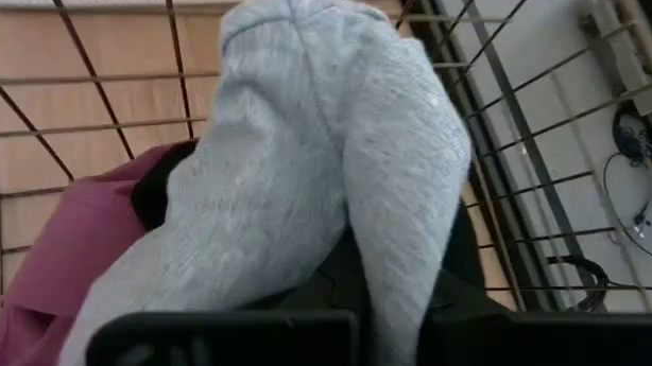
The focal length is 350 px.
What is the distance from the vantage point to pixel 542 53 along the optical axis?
1461 millimetres

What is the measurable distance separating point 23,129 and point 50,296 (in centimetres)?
9.7

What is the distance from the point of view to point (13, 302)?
12.0 cm

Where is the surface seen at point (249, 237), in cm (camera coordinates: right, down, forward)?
(-2.0, 1.4, 8.9)

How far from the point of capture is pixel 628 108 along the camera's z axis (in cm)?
150.7

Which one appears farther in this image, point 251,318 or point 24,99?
point 24,99

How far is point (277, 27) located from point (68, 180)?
142mm

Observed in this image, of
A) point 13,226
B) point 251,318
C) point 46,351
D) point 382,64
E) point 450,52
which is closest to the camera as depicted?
point 251,318

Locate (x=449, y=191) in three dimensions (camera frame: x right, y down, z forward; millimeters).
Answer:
(27, 2, 75)

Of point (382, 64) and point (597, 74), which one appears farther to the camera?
point (597, 74)

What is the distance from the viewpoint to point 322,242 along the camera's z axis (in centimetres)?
9.2

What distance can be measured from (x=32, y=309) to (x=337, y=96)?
0.13m

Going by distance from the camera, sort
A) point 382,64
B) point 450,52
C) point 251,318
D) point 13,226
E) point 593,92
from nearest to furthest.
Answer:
point 251,318 → point 382,64 → point 13,226 → point 450,52 → point 593,92

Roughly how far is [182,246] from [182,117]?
12.5 cm

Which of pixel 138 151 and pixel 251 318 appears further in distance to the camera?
pixel 138 151

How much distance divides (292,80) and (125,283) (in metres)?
0.07

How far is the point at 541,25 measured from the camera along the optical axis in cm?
151.1

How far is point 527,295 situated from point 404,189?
20.1cm

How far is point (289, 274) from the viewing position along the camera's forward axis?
92mm

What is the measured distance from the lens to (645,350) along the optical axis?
0.03m

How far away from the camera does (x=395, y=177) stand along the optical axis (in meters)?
0.08

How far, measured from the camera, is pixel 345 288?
66 mm

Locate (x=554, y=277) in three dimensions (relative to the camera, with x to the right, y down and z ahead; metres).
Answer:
(0.151, 0.062, 0.221)
